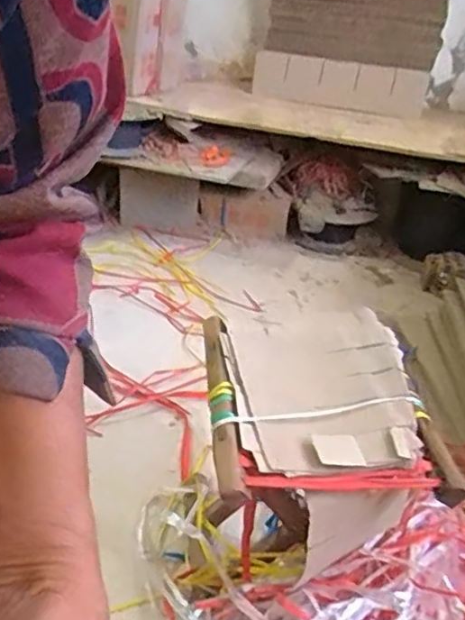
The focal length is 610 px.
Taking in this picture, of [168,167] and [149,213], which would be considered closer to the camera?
[168,167]

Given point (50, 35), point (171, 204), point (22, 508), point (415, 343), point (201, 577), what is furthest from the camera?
point (171, 204)

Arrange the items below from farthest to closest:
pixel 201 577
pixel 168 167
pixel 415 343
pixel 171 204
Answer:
pixel 171 204 > pixel 168 167 > pixel 415 343 > pixel 201 577

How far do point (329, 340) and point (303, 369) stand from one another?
5.7cm

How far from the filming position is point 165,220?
5.665ft

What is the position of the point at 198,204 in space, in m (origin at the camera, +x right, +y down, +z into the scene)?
(-0.093, -0.286, 1.687)

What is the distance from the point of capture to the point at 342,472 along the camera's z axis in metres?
0.583

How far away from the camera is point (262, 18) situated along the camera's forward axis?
5.857 feet

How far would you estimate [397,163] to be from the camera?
1453mm

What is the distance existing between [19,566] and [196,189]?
1499mm

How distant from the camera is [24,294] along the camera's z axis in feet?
0.946

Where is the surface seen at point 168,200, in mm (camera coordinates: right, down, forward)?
(-179, -302, 1716)

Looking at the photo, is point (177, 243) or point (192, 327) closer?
point (192, 327)

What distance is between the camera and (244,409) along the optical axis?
65.1 cm

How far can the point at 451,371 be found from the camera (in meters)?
1.171

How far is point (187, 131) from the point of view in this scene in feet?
5.012

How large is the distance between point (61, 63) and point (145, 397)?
36.41 inches

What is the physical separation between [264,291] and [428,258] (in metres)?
0.398

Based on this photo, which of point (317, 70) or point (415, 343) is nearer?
point (415, 343)

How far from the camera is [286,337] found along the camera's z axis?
77.3 cm

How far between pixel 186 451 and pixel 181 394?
11.0 centimetres

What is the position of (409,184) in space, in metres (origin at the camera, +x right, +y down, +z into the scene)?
(0.412, -0.292, 1.479)

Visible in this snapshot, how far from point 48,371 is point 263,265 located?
4.441 ft
